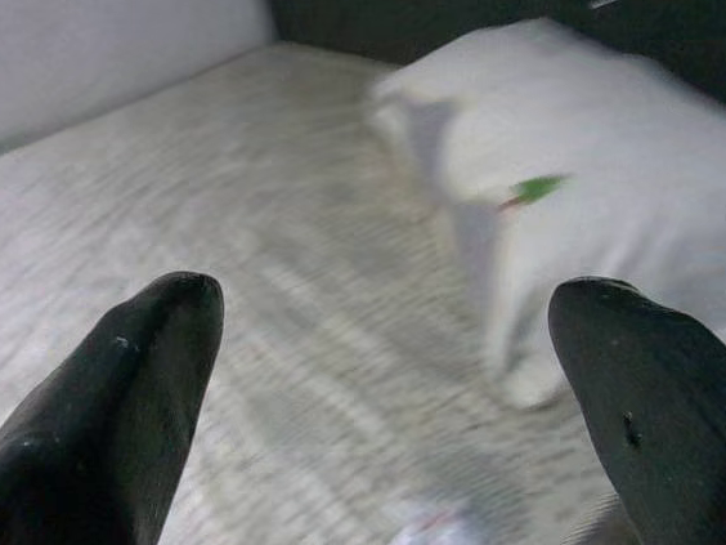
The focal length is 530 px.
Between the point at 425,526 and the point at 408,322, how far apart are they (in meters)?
0.23

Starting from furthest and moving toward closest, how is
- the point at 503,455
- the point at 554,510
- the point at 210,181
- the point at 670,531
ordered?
1. the point at 210,181
2. the point at 503,455
3. the point at 554,510
4. the point at 670,531

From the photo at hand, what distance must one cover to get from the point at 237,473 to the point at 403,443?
149 mm

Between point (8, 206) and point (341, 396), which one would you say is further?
point (8, 206)

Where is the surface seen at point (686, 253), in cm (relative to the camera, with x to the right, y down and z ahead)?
(27.3, -1.6, 44.2)

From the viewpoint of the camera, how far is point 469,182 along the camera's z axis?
560mm

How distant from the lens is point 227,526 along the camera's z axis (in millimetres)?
428

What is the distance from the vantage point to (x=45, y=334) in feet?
2.16

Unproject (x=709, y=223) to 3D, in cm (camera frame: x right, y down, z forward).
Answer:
(29.3, -4.1, 44.2)

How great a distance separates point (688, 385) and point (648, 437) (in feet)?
0.04

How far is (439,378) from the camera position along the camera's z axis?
50.5 centimetres

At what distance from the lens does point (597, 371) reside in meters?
0.09

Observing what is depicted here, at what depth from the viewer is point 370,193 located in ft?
2.57

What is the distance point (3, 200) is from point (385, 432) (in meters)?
0.91

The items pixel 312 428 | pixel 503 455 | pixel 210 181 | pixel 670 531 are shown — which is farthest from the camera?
pixel 210 181

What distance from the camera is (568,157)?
1.649ft

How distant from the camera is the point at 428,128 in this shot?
68.0 cm

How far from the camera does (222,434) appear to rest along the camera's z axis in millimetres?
497

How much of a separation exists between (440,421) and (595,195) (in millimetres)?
245

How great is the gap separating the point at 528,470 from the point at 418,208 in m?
0.41

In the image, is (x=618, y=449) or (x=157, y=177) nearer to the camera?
(x=618, y=449)

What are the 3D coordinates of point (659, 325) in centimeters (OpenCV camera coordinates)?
(4.1, 0.7, 7.3)

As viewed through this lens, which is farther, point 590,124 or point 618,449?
point 590,124
